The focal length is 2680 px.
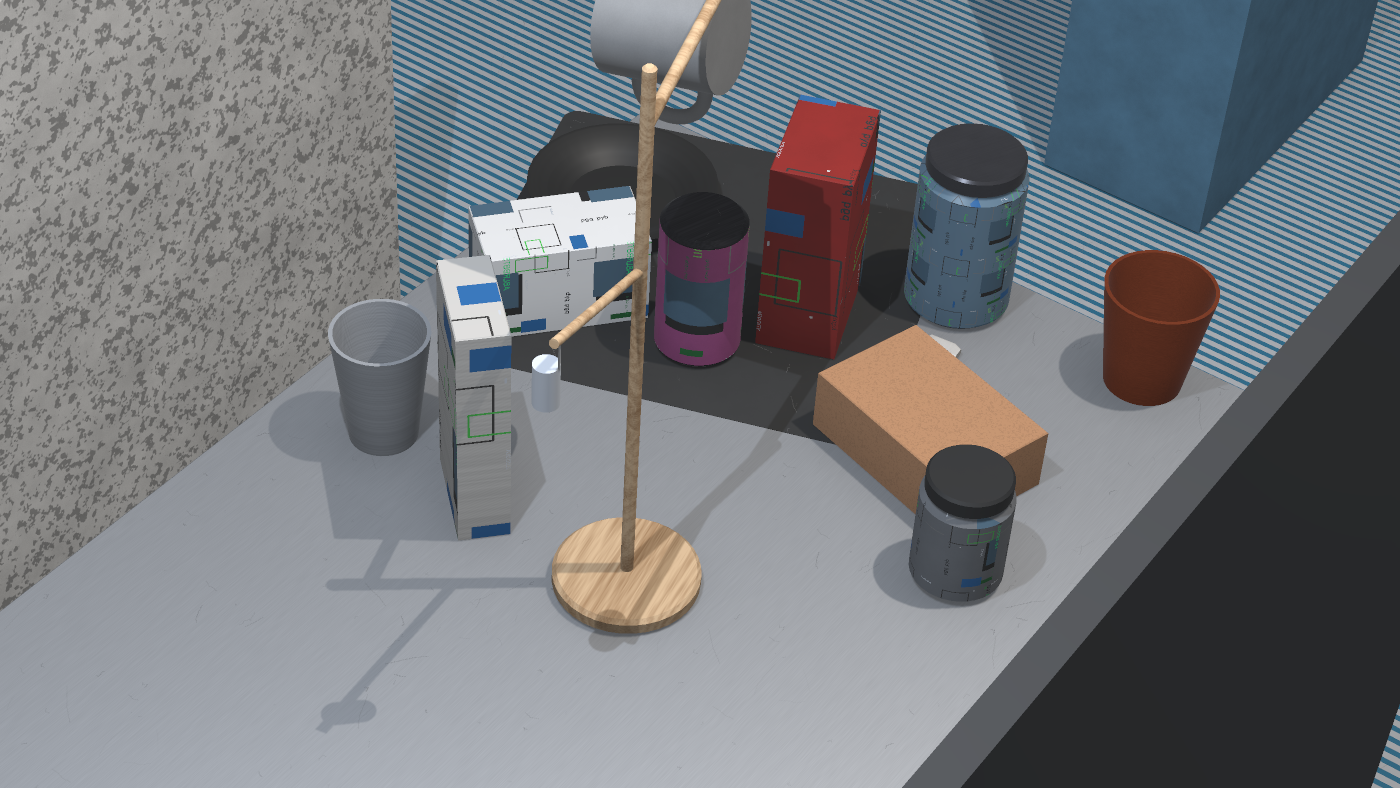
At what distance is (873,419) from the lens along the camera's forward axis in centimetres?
191.1

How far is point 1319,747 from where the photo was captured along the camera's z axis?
189.3 cm

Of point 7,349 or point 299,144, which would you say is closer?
point 7,349

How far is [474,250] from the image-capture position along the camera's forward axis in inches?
79.87

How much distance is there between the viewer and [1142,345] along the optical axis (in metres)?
1.97

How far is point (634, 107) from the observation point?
3.44 m

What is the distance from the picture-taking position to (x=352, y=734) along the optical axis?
1.74 meters

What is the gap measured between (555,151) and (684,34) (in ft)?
1.78

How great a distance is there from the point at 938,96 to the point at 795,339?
4.976 ft

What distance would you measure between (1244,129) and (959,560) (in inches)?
62.58

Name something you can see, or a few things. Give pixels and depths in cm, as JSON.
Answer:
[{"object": "box", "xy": [920, 414], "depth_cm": 191.7}, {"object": "cup", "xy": [381, 372], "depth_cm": 186.5}]

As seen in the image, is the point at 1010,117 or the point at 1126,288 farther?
the point at 1010,117

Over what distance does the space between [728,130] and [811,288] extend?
4.725ft

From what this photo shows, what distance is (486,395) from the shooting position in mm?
1787

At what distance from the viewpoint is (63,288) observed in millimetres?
2188

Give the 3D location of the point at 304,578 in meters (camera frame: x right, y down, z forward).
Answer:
(-0.272, 0.127, 1.840)

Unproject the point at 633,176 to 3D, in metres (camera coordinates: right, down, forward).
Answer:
(-0.054, -0.178, 2.184)

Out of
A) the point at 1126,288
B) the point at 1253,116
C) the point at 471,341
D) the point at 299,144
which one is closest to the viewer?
the point at 471,341
